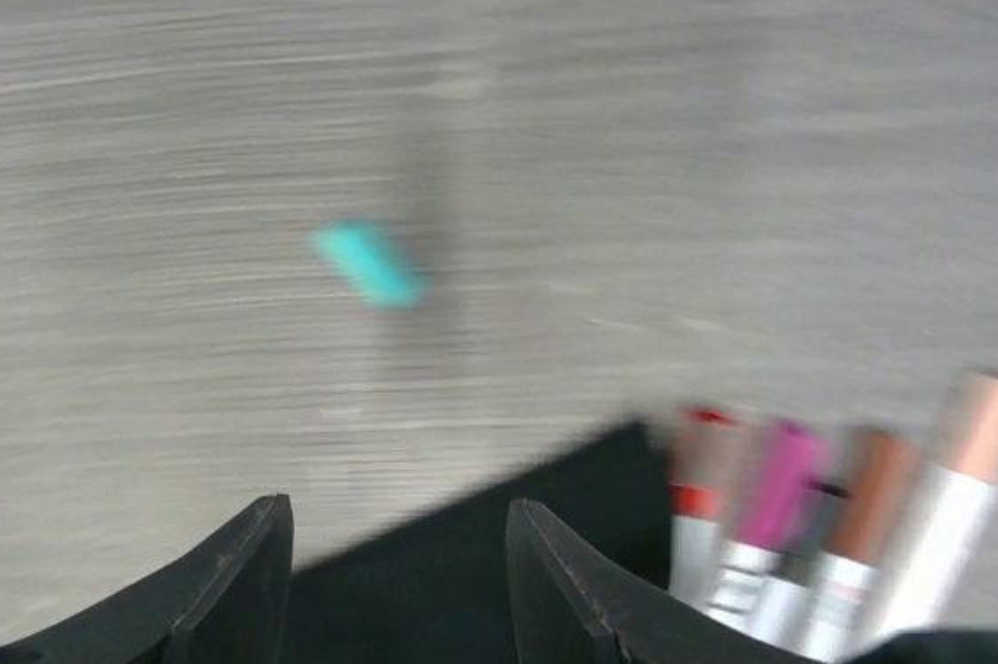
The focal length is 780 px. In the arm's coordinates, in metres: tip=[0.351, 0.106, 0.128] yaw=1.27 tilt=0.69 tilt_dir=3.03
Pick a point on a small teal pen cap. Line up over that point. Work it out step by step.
Small teal pen cap: pixel (354, 243)
Where the gripper would land: (454, 408)
Error right in the image ≈ -0.032 m
Error up in the image ≈ 0.054 m
Image right, in the arm's axes = (cos(yaw), sin(yaw)) = (cos(1.27), sin(1.27)) = (0.296, 0.955)
Image up, in the arm's axes = (-sin(yaw), cos(yaw)) = (-0.955, 0.296)
Move = error right × image right + error up × image up = -0.032 × (0.296, 0.955) + 0.054 × (-0.955, 0.296) = (-0.061, -0.015) m
New position = tip + move = (0.351, 0.106) + (-0.061, -0.015) = (0.290, 0.091) m
Distance to move = √((-0.061)² + (-0.015)²) = 0.063 m
Already lined up (within 0.02 m)? 0.063 ≥ 0.02, so no
